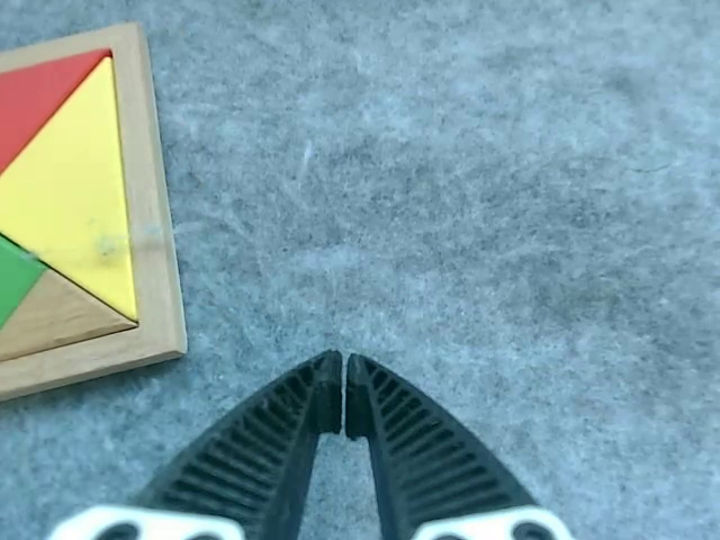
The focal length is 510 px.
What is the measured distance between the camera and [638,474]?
0.442 ft

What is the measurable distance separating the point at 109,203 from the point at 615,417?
16.1 centimetres

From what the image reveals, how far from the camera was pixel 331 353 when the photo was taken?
13.0 cm

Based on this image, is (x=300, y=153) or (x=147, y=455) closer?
(x=147, y=455)

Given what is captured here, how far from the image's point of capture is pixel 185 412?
0.146 meters

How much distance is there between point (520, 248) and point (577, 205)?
2.2 centimetres

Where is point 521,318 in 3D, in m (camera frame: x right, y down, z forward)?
(0.043, 0.014, 0.148)

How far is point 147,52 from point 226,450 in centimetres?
15.1

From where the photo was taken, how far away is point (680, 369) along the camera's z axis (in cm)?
14.1

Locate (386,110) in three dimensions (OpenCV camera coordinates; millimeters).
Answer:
(4, -53, 169)

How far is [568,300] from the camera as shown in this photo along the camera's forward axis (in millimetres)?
148

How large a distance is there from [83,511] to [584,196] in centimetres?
17.0

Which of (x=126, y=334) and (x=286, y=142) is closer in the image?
(x=126, y=334)

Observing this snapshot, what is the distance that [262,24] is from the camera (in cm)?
18.4

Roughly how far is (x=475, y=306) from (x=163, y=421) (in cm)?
9.6

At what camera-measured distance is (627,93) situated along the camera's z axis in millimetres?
166

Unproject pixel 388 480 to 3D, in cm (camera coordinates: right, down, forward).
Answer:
(0.3, 3.6, 8.7)

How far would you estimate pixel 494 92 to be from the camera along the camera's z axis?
168mm

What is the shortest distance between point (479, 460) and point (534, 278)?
7.4 centimetres

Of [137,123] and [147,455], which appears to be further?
[137,123]

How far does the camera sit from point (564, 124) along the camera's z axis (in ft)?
0.536
